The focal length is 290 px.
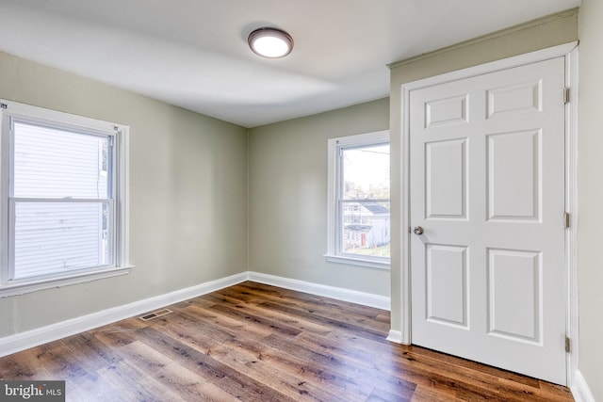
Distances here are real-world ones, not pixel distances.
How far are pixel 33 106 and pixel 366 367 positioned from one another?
3301 mm

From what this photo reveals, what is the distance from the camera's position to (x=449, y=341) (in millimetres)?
2146

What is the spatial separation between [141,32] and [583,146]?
2.86 metres

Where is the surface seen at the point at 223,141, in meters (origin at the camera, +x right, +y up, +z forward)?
(-1.09, 0.83, 4.00)

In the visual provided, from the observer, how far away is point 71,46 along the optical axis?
2.13 metres

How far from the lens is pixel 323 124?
11.9ft

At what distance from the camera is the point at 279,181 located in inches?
159

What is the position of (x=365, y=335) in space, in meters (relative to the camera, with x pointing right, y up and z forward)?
(0.56, -1.18, 2.51)

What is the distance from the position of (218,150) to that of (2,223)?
2.25 meters

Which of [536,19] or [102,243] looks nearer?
[536,19]

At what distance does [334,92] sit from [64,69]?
2.45m

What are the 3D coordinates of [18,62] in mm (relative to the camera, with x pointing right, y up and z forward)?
(-2239, 1095, 2260)

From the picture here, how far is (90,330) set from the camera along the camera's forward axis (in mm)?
2580

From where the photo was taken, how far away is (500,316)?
77.1 inches

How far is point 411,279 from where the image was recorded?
2.29 m

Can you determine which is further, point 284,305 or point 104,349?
point 284,305

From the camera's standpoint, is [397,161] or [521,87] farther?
[397,161]

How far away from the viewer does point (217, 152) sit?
154 inches

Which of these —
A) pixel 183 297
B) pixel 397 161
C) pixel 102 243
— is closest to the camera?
pixel 397 161

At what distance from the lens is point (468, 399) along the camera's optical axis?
168cm

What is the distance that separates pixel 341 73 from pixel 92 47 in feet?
6.49

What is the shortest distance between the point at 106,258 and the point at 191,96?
1.88 m

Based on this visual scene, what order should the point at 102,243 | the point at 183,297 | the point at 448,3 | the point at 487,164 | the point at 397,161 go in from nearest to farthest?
the point at 448,3 < the point at 487,164 < the point at 397,161 < the point at 102,243 < the point at 183,297
